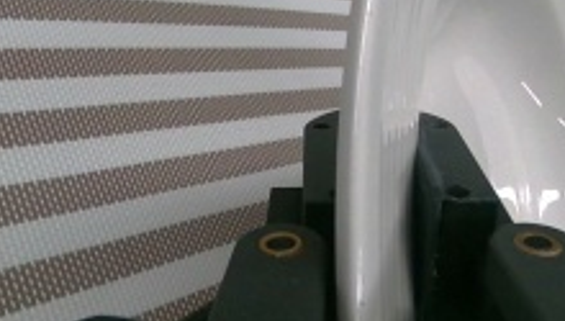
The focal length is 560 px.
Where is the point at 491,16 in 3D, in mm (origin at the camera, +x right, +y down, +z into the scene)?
(67, -46, 174)

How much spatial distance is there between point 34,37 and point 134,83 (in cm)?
3.4

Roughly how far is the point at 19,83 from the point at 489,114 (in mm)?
147

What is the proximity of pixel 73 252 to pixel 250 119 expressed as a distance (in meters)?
0.090

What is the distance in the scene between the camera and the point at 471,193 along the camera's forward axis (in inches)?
3.08

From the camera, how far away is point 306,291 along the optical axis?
0.221ft

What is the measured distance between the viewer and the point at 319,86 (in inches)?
10.29

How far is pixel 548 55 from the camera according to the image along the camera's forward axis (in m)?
0.183

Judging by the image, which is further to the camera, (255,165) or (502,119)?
(255,165)

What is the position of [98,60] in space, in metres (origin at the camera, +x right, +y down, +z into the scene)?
(-0.063, -0.035, 0.196)

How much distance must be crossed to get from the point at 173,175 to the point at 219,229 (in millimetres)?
24

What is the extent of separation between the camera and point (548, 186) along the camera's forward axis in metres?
0.190

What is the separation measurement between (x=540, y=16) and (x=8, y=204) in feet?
0.562

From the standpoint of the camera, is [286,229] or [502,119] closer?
[286,229]

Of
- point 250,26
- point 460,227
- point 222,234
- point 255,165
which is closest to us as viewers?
point 460,227

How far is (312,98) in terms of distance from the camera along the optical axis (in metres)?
0.254

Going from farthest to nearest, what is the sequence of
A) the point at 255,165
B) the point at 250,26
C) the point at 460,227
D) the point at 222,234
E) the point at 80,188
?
the point at 250,26 > the point at 255,165 > the point at 222,234 > the point at 80,188 > the point at 460,227

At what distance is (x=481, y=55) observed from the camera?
17.3cm

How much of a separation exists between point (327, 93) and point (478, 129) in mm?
102

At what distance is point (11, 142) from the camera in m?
0.165

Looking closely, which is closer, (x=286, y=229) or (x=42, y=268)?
(x=286, y=229)

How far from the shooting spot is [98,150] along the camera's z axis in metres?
0.179

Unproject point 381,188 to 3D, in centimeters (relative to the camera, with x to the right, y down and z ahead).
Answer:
(1.4, 0.4, 7.8)
